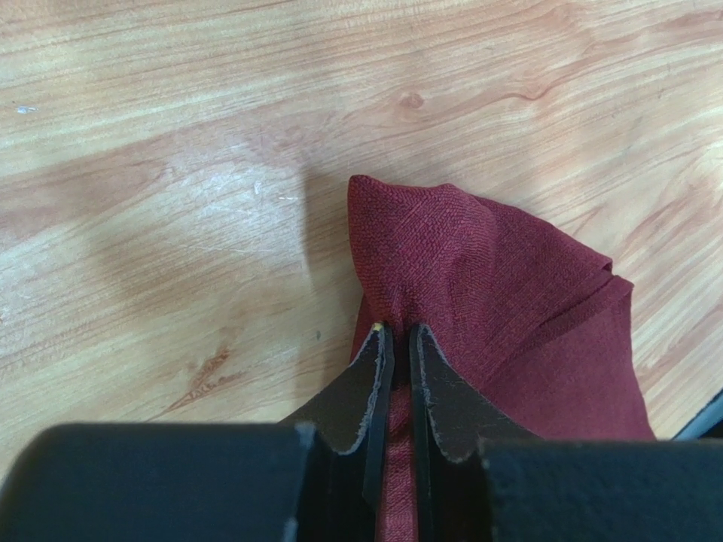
Q1. Say which is nearer to the lens: pixel (220, 121) or pixel (501, 153).
A1. pixel (220, 121)

Q2. How far does the camera sit from pixel (172, 190)?
A2. 138 mm

Q3. From where this photo was taken, how far away is pixel (479, 204)?
A3. 180 mm

Q4. What's the distance from my viewpoint to pixel (550, 334)?
A4. 205 mm

Q5. What's the spatial distance between pixel (346, 320) and pixel (500, 178)?
A5. 84 mm

